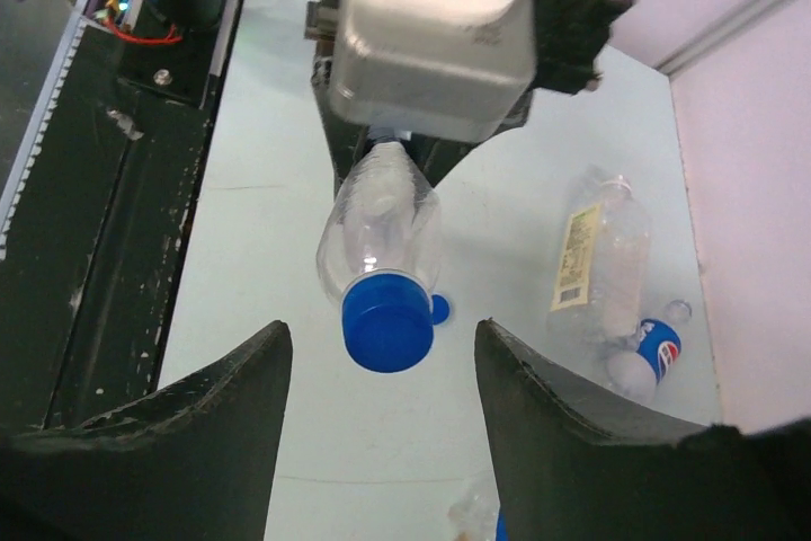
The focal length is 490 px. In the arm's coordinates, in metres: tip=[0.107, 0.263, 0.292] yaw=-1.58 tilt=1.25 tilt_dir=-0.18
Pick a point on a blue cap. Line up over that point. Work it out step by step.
Blue cap: pixel (388, 318)
Where the gripper would land: (378, 330)
Gap right in the picture ~ 0.003 m
Gap up in the picture ~ 0.004 m
Picture right, in the arm's axes = (cos(yaw), sin(yaw)) = (cos(-1.58), sin(-1.58)) = (-0.009, -1.000)
Picture up, in the arm's axes = (-sin(yaw), cos(yaw)) = (1.000, -0.009)
Move = gap right * picture right + gap up * picture up = 0.003 * (-0.009, -1.000) + 0.004 * (1.000, -0.009) = (0.004, -0.003) m
Goal = tip + move = (0.107, 0.263) + (0.004, -0.003) = (0.111, 0.260) m
Length of the move = sqrt(0.004**2 + (-0.003)**2) = 0.005 m
Already lined up (within 0.02 m)? 0.005 < 0.02, so yes
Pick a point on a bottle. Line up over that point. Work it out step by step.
Bottle: pixel (381, 241)
Where the gripper would land: (378, 330)
Gap right in the picture ~ 0.008 m
Gap up in the picture ~ 0.036 m
Picture right, in the arm's axes = (cos(yaw), sin(yaw)) = (cos(-1.58), sin(-1.58)) = (-0.009, -1.000)
Picture up, in the arm's axes = (-sin(yaw), cos(yaw)) = (1.000, -0.009)
Move = gap right * picture right + gap up * picture up = 0.008 * (-0.009, -1.000) + 0.036 * (1.000, -0.009) = (0.036, -0.008) m
Goal = tip + move = (0.107, 0.263) + (0.036, -0.008) = (0.143, 0.255) m
Length of the move = sqrt(0.036**2 + (-0.008)**2) = 0.037 m
Already lined up (within 0.02 m)? 0.037 >= 0.02, so no
